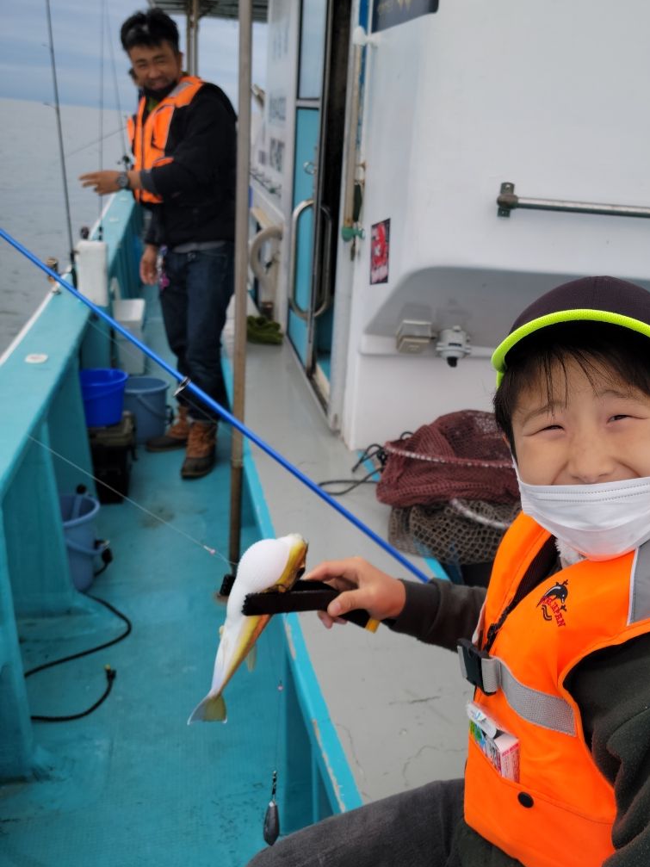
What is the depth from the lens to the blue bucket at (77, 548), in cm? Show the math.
Edge pixels: (78, 492), (88, 589)
True size across the line of sight: about 38.3 cm
Apparent size = sqrt((88 - 78)^2 + (589 - 492)^2) = 98 px
Focal length: about 770 px
Depth = focal length * true size / apparent size = 770 * 38.3 / 98 = 300.9 cm
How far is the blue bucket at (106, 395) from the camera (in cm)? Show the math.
Edge pixels: (103, 368), (103, 428)
True size across the line of sight: about 29.1 cm
Apparent size = 428 - 368 = 60 px
Depth = focal length * true size / apparent size = 770 * 29.1 / 60 = 373.4 cm
